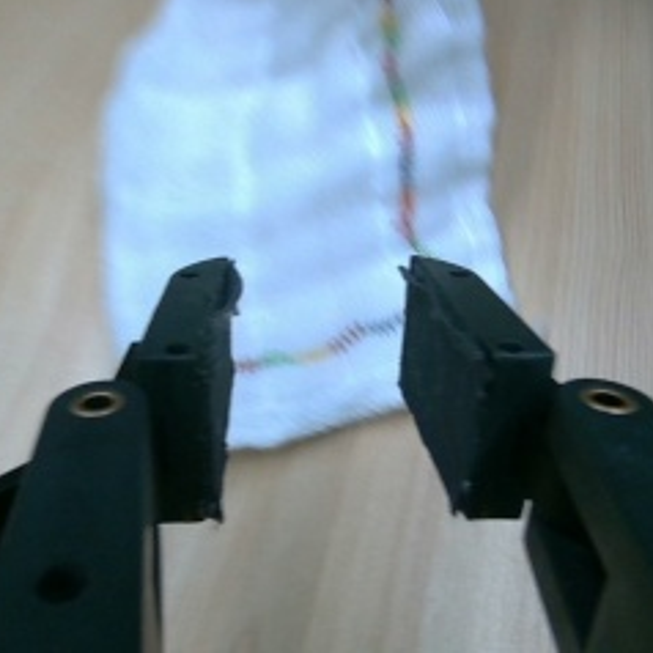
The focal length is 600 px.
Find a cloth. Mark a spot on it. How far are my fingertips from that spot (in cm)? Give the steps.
Where the fingertips would meet: at (334, 358), depth ~ 11.2 cm
Cloth: at (297, 152), depth ~ 26.7 cm
Forward = object depth - fingertip depth = 26.7 - 11.2 = 15.5 cm
Right of the fingertips ~ -0.1 cm
Down from the fingertips ~ -8.3 cm
Distance = sqrt(forward**2 + right**2 + down**2) = sqrt(15.5**2 + (-0.1)**2 + (-8.3)**2) = 17.6 cm
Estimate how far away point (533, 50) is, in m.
0.30
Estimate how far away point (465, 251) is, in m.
0.23
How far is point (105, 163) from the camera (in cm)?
27.0
